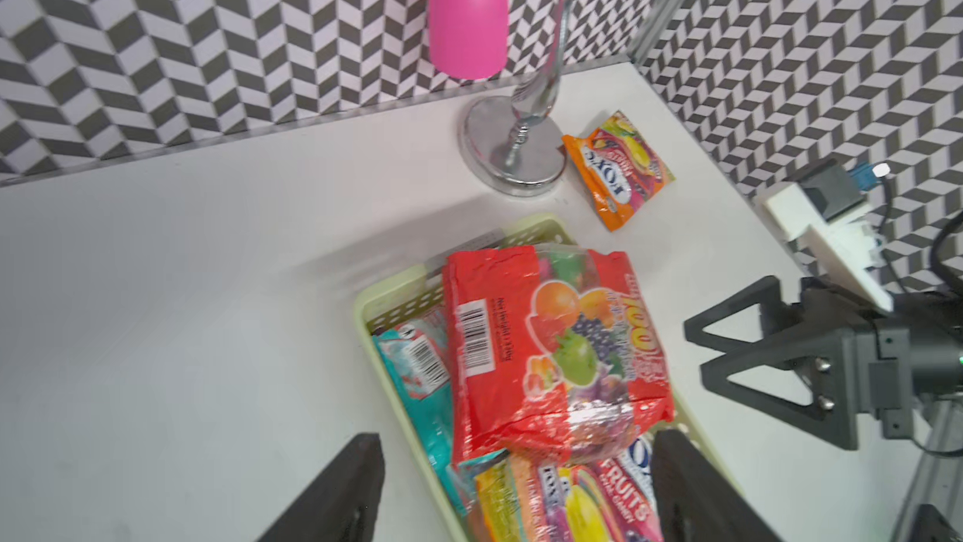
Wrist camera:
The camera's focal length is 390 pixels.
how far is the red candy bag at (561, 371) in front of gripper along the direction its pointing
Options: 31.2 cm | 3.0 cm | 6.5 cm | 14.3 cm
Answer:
14.3 cm
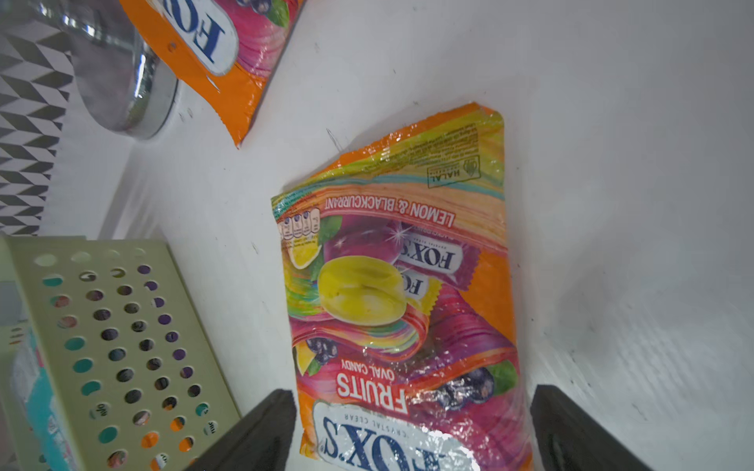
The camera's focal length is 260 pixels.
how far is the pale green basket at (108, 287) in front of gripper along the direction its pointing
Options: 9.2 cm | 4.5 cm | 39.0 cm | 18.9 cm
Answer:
9.2 cm
